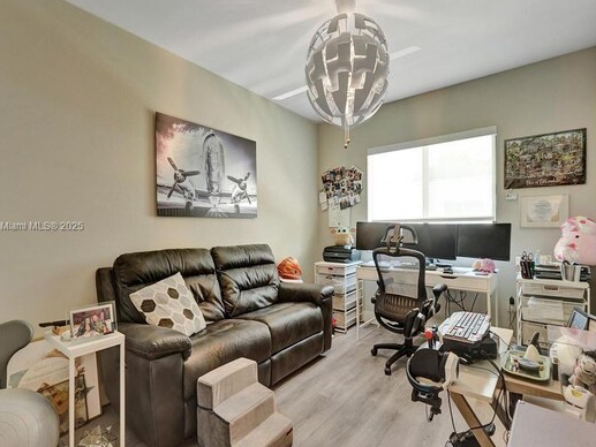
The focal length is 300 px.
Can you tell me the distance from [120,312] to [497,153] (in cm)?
360

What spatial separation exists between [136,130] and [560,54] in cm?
369

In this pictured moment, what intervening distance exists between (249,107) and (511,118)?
2.66 metres

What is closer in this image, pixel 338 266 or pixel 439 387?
pixel 439 387

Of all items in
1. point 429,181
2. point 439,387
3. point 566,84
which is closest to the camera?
point 439,387

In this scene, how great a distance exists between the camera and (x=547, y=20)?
2.21 m

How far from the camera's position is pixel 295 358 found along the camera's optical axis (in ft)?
8.03

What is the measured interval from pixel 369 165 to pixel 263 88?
1601 mm

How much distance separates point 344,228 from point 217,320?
209 cm

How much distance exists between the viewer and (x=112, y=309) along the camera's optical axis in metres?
1.70

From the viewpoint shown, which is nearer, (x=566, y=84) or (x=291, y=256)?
(x=566, y=84)

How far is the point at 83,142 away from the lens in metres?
2.11

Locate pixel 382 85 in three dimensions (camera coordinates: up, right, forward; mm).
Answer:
(825, 507, 1825)

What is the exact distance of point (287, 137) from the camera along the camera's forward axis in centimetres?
387

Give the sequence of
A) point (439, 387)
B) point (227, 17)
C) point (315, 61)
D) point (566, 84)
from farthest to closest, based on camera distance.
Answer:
point (566, 84)
point (227, 17)
point (315, 61)
point (439, 387)

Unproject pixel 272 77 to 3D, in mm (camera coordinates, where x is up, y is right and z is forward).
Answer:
(1462, -251, 3072)

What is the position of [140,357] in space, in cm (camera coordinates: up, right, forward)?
(-72, -84, 163)

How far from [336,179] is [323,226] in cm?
69

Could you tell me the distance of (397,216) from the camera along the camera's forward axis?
3.73 metres

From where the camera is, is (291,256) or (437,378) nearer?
(437,378)

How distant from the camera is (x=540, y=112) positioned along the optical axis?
2824 mm

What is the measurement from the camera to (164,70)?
2.57m

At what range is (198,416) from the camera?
1.67 metres
